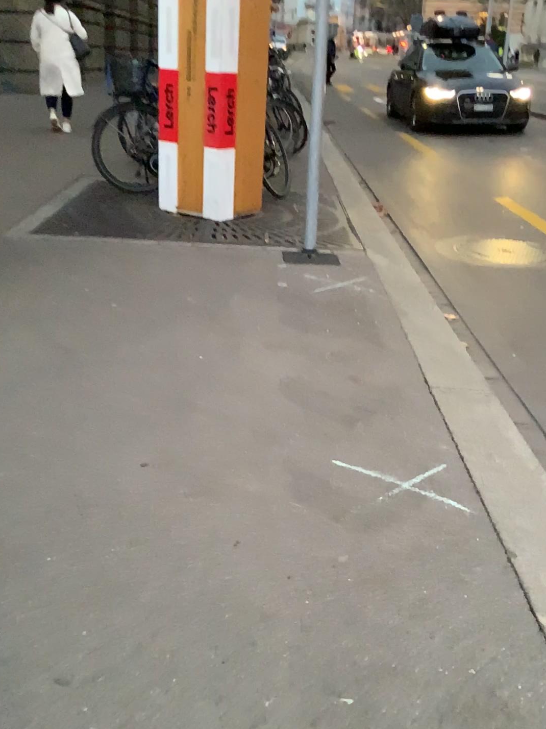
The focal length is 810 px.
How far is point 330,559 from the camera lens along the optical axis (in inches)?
80.1

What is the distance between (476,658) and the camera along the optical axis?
5.64 feet

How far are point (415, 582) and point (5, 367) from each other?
5.89 ft

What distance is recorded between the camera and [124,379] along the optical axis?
299 cm

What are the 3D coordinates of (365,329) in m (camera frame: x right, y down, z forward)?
(0.42, -0.16, 3.70)

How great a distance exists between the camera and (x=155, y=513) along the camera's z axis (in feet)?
7.17

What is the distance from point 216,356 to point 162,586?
1.47m

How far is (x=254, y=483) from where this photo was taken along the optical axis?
93.0 inches

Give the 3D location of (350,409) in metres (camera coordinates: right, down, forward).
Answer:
(0.27, 0.16, 2.86)

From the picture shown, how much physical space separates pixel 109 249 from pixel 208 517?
289 centimetres

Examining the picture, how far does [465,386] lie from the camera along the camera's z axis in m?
3.13

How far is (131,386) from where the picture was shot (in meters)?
2.93

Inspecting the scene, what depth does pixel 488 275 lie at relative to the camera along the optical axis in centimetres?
485

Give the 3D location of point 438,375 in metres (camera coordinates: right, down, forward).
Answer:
(0.66, 0.04, 3.21)

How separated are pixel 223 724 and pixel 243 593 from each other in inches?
15.0

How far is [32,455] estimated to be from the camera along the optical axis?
2.43 metres
